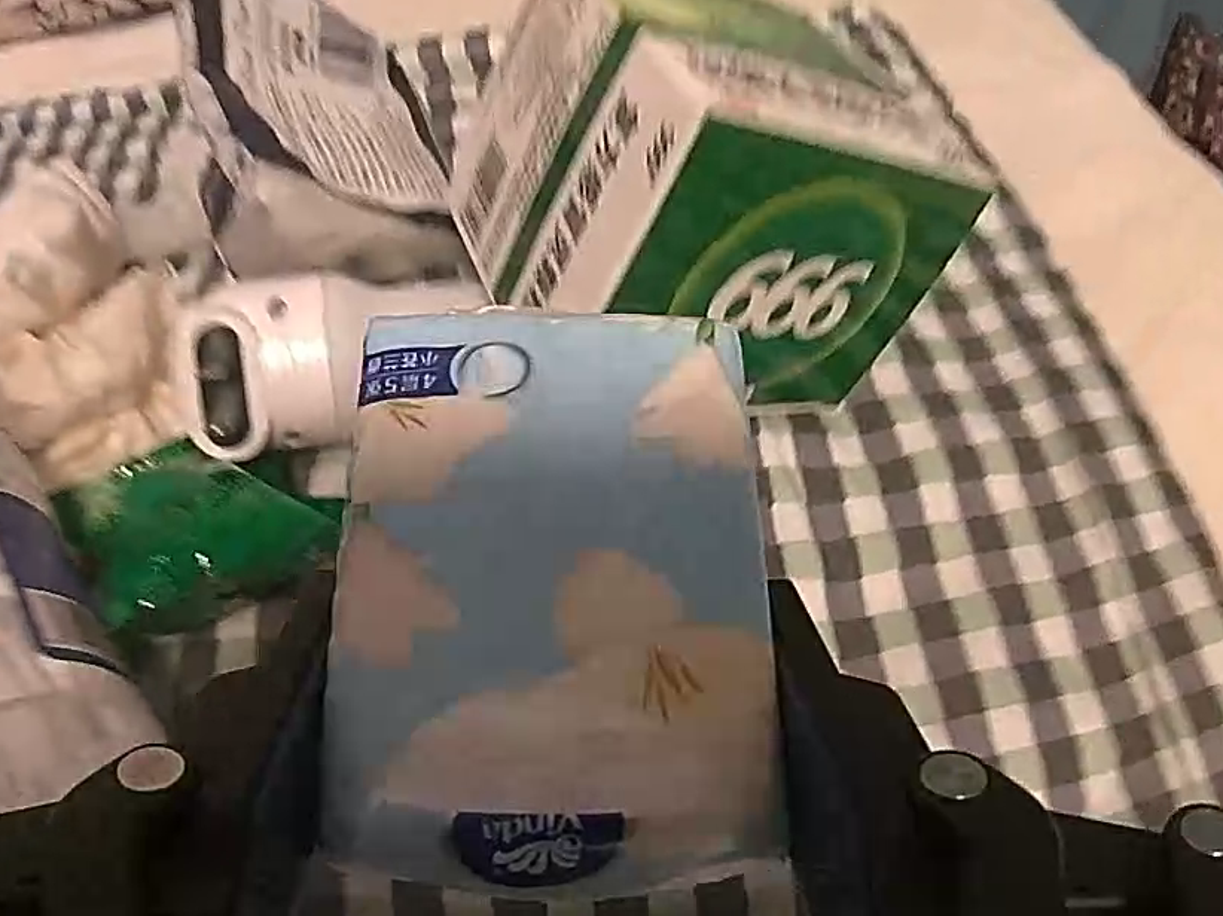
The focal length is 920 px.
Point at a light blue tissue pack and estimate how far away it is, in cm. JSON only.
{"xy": [549, 707], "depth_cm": 9.4}
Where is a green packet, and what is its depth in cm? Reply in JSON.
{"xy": [177, 531], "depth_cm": 18.2}
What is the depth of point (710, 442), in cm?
11.3
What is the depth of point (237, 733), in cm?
8.0
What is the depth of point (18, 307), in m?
0.22
